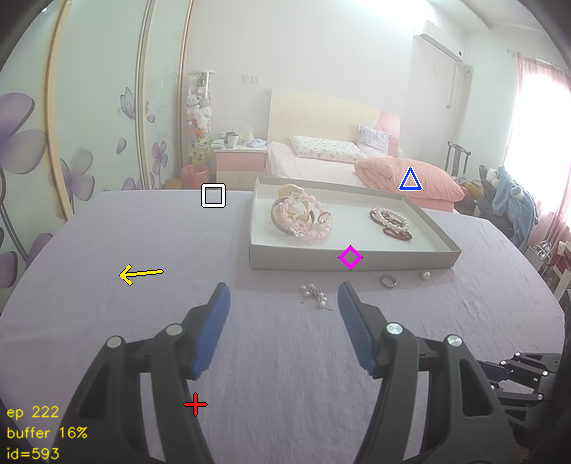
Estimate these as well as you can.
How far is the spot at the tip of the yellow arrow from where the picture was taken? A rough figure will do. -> I'd say 20 cm.
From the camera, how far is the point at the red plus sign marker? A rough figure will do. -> Close to 12 cm.
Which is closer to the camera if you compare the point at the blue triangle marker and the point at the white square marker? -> The point at the white square marker, it seems.
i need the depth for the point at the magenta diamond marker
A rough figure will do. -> Roughly 24 cm from the viewpoint.
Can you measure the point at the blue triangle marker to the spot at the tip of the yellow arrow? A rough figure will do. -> Around 139 cm, point to point.
